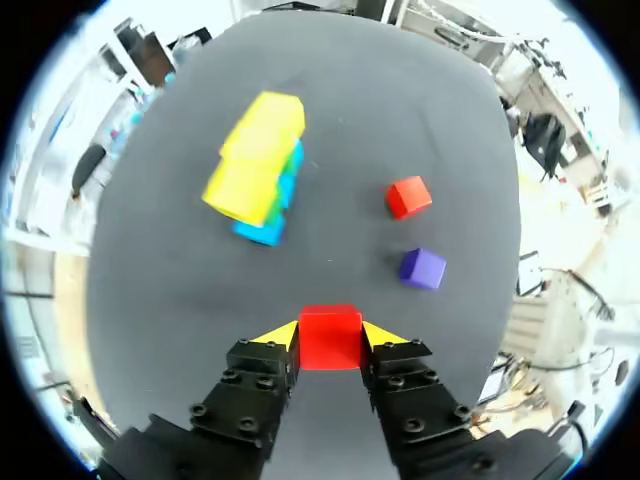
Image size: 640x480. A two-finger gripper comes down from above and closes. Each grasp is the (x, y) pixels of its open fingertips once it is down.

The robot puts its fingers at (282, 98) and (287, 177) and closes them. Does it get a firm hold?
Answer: No

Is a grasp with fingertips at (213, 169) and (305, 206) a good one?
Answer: Yes

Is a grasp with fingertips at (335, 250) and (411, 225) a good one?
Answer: No

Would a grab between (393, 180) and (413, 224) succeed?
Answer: Yes

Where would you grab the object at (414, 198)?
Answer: [[398, 175], [412, 229]]

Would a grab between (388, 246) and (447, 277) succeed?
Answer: Yes

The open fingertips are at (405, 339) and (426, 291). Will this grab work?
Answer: No

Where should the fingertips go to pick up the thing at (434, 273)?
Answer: [[408, 232], [422, 305]]

